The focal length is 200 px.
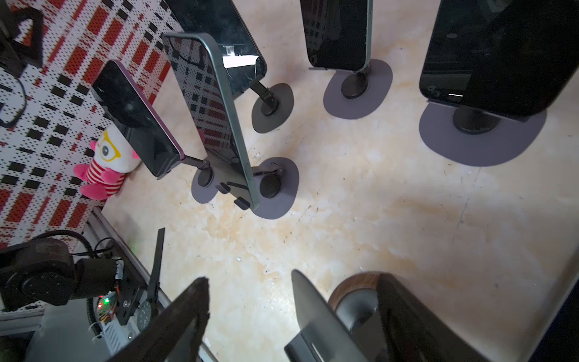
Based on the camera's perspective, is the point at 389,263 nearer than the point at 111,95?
Yes

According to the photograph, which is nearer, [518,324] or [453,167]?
[518,324]

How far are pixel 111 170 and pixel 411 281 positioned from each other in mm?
633

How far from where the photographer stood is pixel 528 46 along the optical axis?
10.8 cm

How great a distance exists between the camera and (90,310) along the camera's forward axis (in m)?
0.41

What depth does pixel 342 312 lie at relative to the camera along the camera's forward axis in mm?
183

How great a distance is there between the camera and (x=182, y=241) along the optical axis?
34.5 centimetres

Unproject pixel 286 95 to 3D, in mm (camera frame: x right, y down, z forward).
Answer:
(-10, -121, 321)

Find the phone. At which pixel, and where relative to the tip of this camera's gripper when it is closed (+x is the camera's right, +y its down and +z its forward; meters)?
(225,148), offset (-0.059, -0.073, 0.084)

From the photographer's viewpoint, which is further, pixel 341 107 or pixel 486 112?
pixel 341 107

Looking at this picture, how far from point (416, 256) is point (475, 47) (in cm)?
14.9

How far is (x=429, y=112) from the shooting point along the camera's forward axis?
0.21 m

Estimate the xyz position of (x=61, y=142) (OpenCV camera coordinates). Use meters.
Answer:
(-0.605, -0.083, 0.527)

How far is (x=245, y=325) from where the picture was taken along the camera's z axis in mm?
239

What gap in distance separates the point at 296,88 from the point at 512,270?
0.30 metres

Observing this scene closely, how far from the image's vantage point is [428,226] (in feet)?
0.59

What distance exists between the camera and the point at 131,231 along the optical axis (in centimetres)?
44.4

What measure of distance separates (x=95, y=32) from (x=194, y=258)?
642 millimetres
